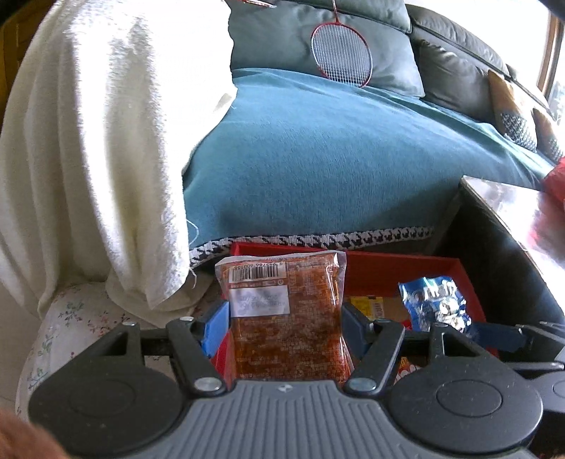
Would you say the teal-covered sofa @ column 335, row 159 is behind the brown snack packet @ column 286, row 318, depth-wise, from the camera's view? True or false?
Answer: true
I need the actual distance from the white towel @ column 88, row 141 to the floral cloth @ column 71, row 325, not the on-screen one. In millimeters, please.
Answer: 227 millimeters
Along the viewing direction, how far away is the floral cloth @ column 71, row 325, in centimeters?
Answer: 23.1 centimeters
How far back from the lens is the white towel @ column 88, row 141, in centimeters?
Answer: 14.2 centimeters
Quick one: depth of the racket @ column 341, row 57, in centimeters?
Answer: 60.4 centimeters
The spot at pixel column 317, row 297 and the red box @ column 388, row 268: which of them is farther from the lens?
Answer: the red box @ column 388, row 268
